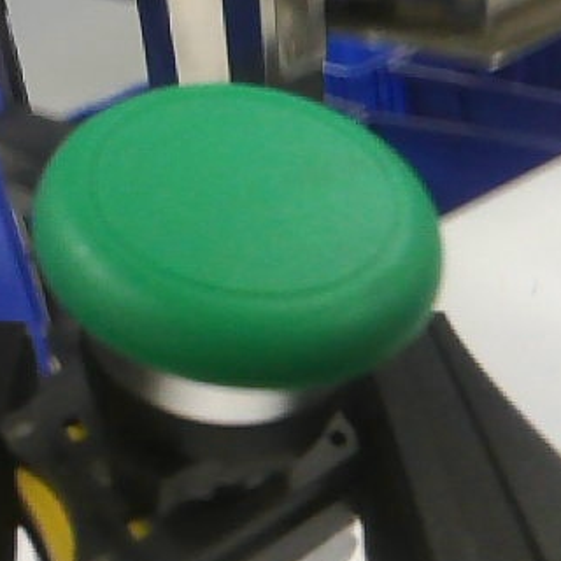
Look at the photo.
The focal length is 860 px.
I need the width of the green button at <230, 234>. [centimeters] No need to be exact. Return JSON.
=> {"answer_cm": 4}
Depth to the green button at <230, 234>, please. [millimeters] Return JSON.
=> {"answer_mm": 75}
